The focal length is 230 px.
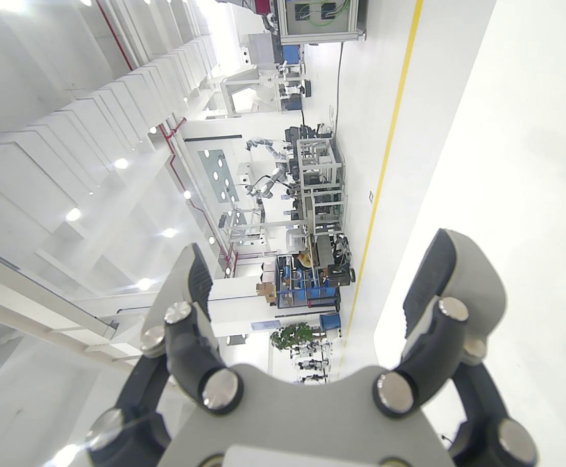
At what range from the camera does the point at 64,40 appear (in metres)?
3.956

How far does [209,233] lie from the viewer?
7.168 m

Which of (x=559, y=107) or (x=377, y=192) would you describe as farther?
(x=377, y=192)

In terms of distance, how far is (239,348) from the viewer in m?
7.228

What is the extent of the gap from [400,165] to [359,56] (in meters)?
1.686

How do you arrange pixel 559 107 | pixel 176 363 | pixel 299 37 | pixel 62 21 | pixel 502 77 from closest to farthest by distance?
pixel 176 363 < pixel 559 107 < pixel 502 77 < pixel 299 37 < pixel 62 21

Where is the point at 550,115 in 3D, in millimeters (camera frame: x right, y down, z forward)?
(233, -103, 169)

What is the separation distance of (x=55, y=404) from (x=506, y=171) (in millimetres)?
6235

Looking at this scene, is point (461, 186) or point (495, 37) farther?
point (461, 186)

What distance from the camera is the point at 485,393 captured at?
0.062 m

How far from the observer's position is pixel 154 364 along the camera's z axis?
0.081 metres

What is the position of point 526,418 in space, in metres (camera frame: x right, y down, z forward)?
(0.261, 0.198, 0.217)

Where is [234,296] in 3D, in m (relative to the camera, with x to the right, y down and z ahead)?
(-1.255, 1.699, 6.448)

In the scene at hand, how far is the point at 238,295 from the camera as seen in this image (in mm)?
6442

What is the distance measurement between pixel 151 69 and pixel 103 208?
2757 mm

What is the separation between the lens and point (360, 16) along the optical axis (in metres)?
2.371

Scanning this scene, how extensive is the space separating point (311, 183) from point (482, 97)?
383.3 centimetres

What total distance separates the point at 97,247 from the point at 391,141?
4572 millimetres

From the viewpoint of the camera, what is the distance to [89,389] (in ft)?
15.883

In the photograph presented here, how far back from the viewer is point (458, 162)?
0.287 metres

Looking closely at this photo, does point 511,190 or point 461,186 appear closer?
point 511,190

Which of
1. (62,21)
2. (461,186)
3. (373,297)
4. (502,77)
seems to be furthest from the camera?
(62,21)

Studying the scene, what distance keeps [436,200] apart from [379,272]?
2.620 metres
